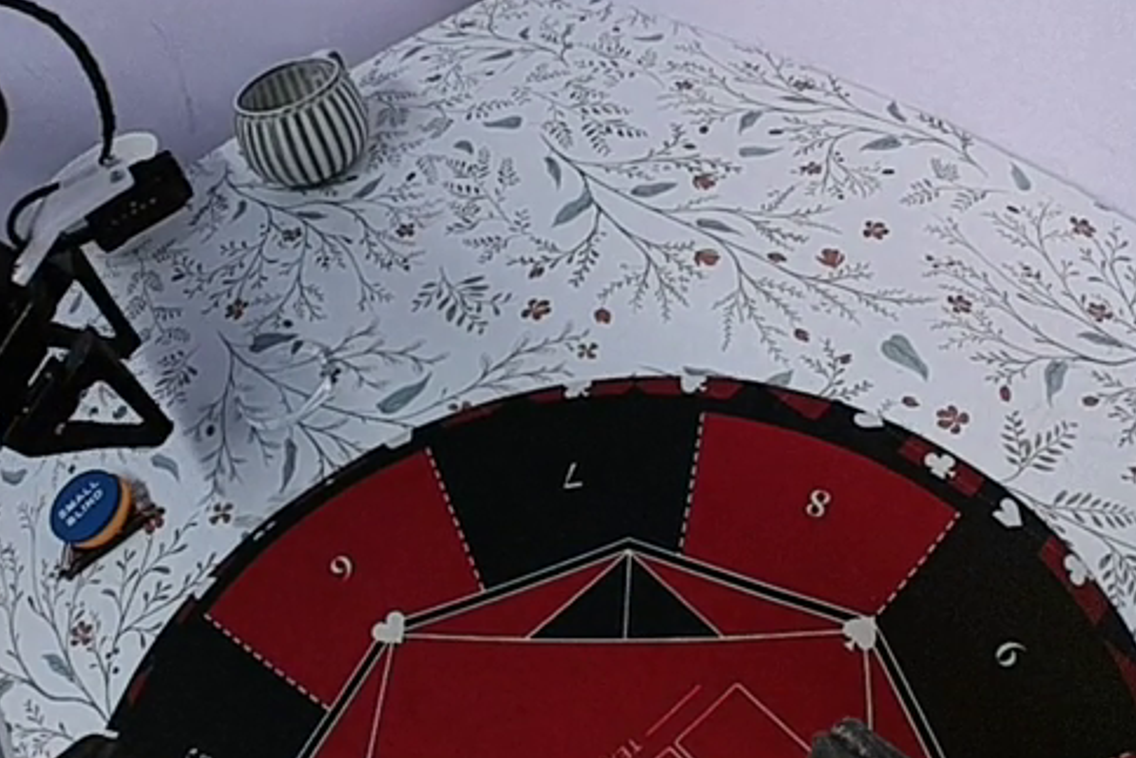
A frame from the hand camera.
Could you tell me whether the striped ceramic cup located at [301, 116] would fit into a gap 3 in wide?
Nope
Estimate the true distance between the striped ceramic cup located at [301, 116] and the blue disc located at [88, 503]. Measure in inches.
11.9 in
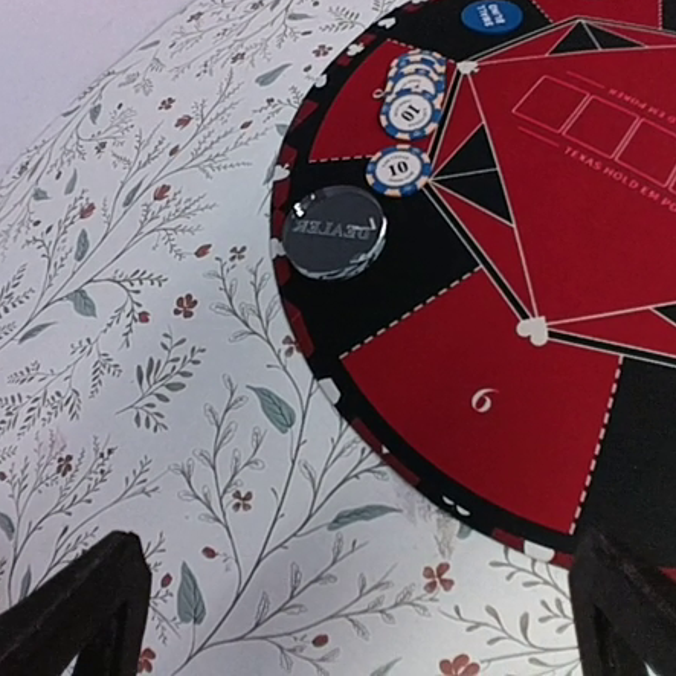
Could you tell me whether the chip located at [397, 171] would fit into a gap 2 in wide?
Yep
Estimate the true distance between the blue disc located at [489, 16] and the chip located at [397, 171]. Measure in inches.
6.9 in
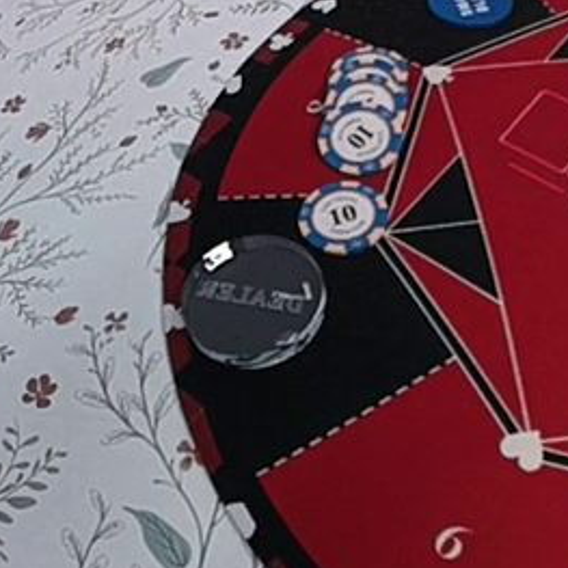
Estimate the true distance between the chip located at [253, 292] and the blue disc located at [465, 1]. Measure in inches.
9.0 in
